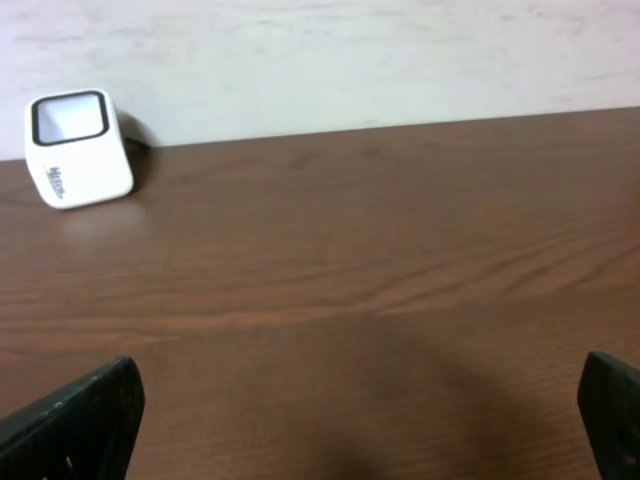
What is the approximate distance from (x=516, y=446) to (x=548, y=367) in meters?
0.060

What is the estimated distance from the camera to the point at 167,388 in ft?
0.907

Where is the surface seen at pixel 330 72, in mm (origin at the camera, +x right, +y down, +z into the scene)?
(13, -206, 531)

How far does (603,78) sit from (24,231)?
70.0 cm

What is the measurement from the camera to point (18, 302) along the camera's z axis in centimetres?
35.8

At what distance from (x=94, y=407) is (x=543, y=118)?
2.041 feet

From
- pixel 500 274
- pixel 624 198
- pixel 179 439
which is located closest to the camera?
pixel 179 439

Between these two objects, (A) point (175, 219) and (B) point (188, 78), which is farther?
(B) point (188, 78)

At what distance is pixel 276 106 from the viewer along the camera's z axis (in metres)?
0.555

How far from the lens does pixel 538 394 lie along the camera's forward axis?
9.58 inches

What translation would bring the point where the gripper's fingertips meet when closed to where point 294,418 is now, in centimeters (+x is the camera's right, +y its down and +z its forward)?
(-2.2, 6.8, 15.5)

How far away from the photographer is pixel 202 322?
1.048 feet

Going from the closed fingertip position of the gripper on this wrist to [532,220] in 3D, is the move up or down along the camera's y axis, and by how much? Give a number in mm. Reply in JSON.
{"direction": "up", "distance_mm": 52}

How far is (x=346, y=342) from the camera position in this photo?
0.291 metres

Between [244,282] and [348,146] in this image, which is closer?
[244,282]

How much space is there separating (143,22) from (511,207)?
1.465ft

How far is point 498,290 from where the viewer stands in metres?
0.315

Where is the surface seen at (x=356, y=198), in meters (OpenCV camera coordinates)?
(0.038, -0.042, 0.436)

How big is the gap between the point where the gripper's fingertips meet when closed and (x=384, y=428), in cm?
16.2

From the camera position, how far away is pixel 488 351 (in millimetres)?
272

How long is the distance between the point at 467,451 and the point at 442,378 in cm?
4.6

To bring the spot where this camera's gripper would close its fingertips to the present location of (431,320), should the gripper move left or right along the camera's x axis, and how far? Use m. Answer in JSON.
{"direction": "right", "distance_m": 0.071}

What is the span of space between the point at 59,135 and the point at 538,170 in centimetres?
50.6

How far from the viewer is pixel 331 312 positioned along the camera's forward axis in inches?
12.34

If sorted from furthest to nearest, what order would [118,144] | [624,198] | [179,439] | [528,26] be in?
[528,26]
[118,144]
[624,198]
[179,439]

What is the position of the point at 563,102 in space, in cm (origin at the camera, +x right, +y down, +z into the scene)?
(33.0, -18.7, 55.8)
